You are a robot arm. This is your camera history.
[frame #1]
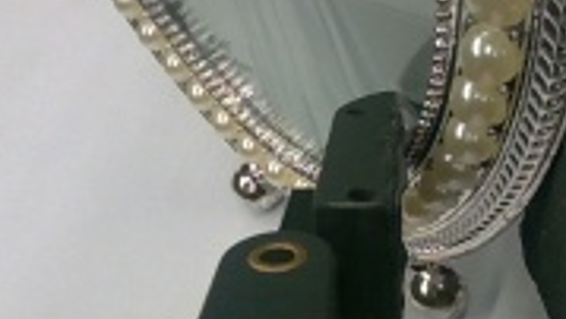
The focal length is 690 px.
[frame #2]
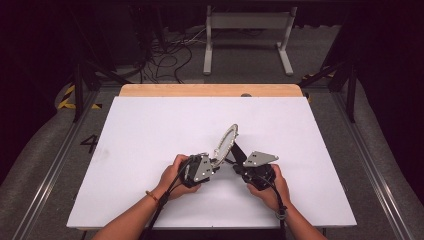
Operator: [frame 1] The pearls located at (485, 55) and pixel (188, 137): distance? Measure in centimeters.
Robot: 13.3
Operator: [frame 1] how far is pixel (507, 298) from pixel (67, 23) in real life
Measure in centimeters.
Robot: 20.1
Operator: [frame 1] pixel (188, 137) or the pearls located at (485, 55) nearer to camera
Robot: pearls located at (485, 55)
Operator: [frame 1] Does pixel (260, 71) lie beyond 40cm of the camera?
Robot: no
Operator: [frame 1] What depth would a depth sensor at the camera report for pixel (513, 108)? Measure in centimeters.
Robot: 8.0
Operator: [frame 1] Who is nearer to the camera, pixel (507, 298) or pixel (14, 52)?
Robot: pixel (507, 298)
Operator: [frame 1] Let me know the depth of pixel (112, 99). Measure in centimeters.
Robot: 23.1
